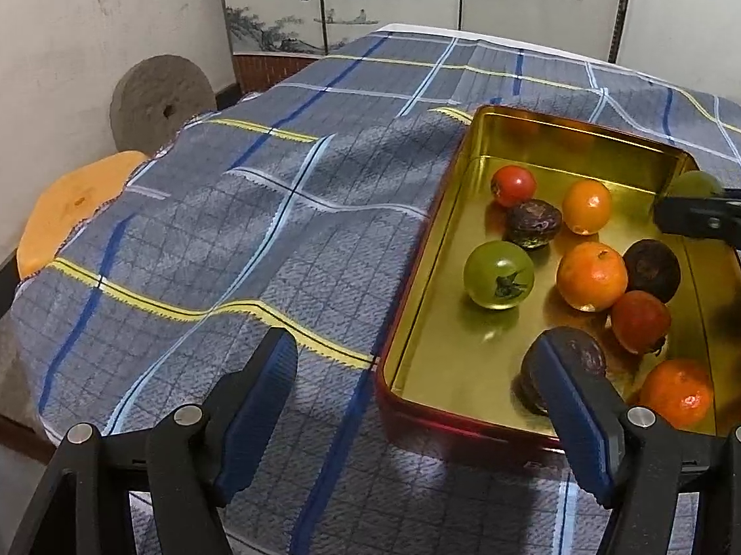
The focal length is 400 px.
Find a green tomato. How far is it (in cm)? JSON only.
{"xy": [498, 274], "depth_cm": 19.5}
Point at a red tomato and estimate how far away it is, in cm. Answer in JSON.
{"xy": [512, 185], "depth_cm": 25.8}
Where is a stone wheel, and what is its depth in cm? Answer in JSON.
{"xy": [162, 102], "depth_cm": 124.9}
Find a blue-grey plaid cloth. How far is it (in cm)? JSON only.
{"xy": [254, 230], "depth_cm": 25.5}
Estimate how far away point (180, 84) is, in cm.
129.1
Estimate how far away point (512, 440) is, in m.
0.12
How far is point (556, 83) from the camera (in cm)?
46.1
